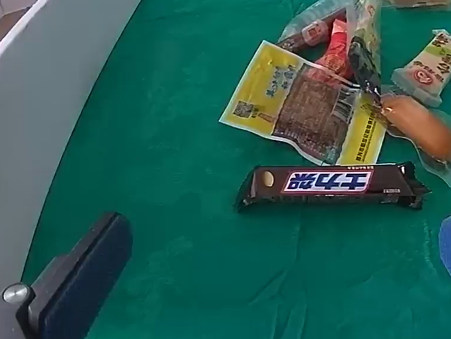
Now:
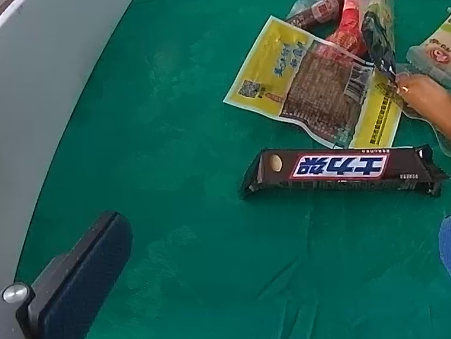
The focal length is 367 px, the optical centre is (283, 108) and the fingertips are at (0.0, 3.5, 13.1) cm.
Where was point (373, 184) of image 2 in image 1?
[358, 198]
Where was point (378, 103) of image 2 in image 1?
[364, 123]
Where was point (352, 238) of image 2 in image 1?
[338, 247]
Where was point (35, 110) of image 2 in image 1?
[39, 126]
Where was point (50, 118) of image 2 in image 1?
[52, 136]
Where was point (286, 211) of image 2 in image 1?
[277, 223]
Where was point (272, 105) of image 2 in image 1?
[264, 124]
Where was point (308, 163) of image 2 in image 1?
[298, 178]
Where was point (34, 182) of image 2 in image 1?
[37, 196]
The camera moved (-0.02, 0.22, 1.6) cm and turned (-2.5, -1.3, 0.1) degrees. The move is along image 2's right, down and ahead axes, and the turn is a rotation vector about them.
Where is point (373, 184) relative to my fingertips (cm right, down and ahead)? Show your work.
Match in image 1: (358, 198)
Lens distortion: small
Without the rotation = (358, 198) rotated by (2.5, 1.3, -0.1) degrees = (366, 181)
Disparity in x = 366 − 373 = -7 px, too small to triangulate
Depth ≈ 18.5 cm
Right of the camera ≈ 4.7 cm
Down from the camera ≈ 3.9 cm
From the fingertips = (right, down, depth) − fingertips = (4.7, 3.9, 18.5) − (0.0, 3.5, 13.1) = (4.7, 0.4, 5.4) cm
Would closing now pinch that exact spot? no
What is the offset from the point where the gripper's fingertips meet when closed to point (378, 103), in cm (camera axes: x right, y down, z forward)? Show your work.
Match in image 1: (364, 123)
Lens distortion: small
Without the rotation = (364, 123) rotated by (2.5, 1.3, -0.1) degrees = (373, 107)
Disparity in x = 373 − 378 = -5 px, too small to triangulate
Depth ≈ 22.8 cm
Right of the camera = (x − centre x) × depth ÷ focal length = (378 − 283) × 22.8 ÷ 367 = 5.9 cm
Down from the camera = (y − centre y) × depth ÷ focal length = (103 − 108) × 22.8 ÷ 367 = -0.3 cm
From the fingertips = (right, down, depth) − fingertips = (5.9, -0.3, 22.8) − (0.0, 3.5, 13.1) = (5.9, -3.8, 9.7) cm
Would closing now pinch that exact spot? no
